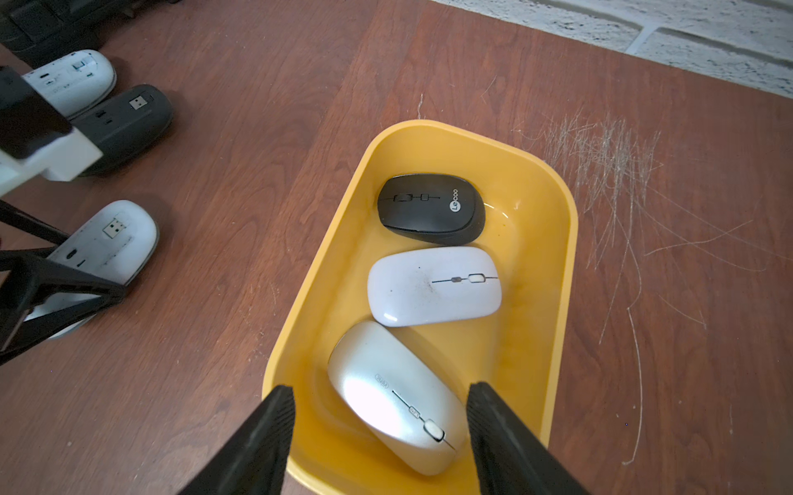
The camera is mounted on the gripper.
Relative to the gripper, is the upside-down black mouse at (124, 123) on the left side?
a) Yes
b) No
a
Keeping the upside-down black mouse at (124, 123) where it is, which way must the silver mouse at (395, 394) be moved to reach it, right or left?
a) left
b) right
a
For the upside-down black mouse at (124, 123) to end up at the white mouse at (433, 284), does it shift right or left?
a) left
b) right
b
Direction in the image for moving the silver mouse at (395, 394) to the upside-down black mouse at (124, 123)? Select up or down.
a) down
b) up
b
Would 500 mm of travel straight ahead put the fingertips further forward than the upside-down black mouse at (124, 123)?
a) Yes
b) No
a
Toward the white mouse at (433, 284) in the image: is the silver mouse at (395, 394) moved up or down?
a) down
b) up
b
Does the gripper overshoot the silver mouse at (395, 394) with its fingertips when it advances 32 mm in its pointing direction?
a) Yes
b) No
b
